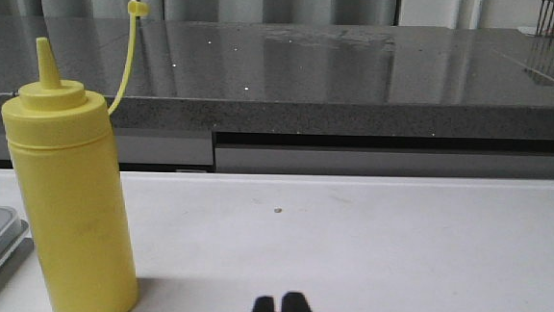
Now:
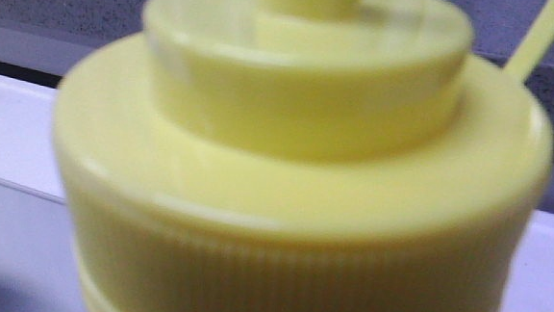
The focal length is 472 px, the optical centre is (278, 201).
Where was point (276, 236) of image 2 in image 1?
[49, 123]
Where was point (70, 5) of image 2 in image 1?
out of view
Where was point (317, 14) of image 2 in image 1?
[52, 88]
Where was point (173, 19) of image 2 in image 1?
[22, 93]
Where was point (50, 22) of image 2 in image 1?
out of view
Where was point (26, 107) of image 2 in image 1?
out of view
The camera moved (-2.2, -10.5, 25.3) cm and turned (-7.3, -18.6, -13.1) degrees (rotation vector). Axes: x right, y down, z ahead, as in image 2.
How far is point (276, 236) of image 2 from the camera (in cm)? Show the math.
Same point in image 1: (49, 123)
Lens distortion: small
Corrected for the turn = (49, 123) rotated by (7.3, 18.6, 13.1) degrees = (240, 39)
Disparity in y = 39 - 236 = -197 px
Pixels from centre = 39 - 201 = -162 px
Depth = (focal length * move down - pixels from centre * move ahead) / disparity = (472 * (-10.5) - (-162) * 25.3) / (-197) = (-4956 - (-4098.6)) / (-197) = -857.4 / (-197) = 4.4 cm
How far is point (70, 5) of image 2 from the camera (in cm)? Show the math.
Same point in image 1: out of view, so can't triangulate
Depth ~ 37.8 cm
